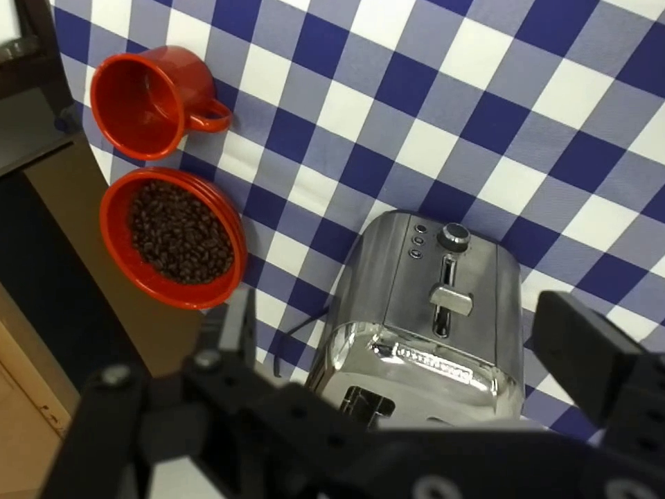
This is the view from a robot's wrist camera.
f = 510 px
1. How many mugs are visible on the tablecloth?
There is one mug on the tablecloth.
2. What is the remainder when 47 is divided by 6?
The remainder is 5.
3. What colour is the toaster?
The toaster is silver.
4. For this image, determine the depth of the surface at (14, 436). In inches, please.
30.9
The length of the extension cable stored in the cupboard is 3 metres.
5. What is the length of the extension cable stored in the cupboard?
The extension cable is 3 metres long.
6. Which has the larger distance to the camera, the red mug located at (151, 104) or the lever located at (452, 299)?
red mug
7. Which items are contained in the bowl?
Coffee beans are in the bowl.
